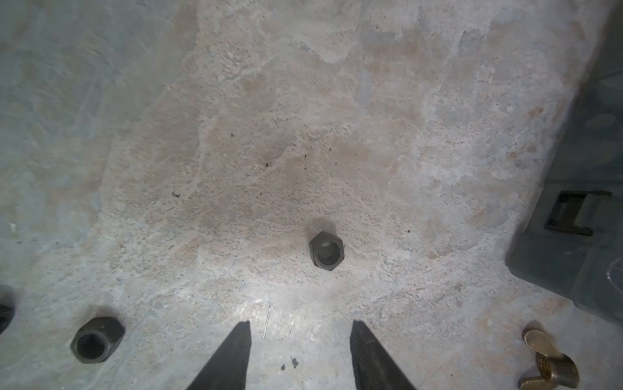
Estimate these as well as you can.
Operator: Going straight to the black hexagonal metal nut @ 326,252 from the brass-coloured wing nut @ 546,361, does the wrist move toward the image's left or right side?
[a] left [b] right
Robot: [a]
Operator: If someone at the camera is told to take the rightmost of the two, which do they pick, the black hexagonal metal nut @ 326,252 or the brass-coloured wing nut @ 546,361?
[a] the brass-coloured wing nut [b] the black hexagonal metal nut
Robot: [a]
